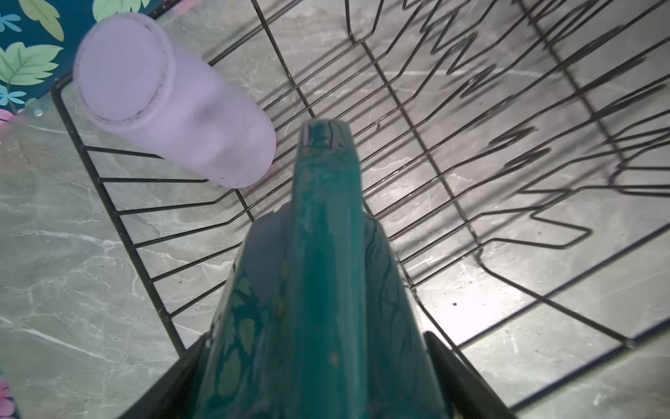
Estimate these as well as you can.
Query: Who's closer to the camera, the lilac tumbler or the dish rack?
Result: the lilac tumbler
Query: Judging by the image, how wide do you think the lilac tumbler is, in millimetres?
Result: 62 millimeters
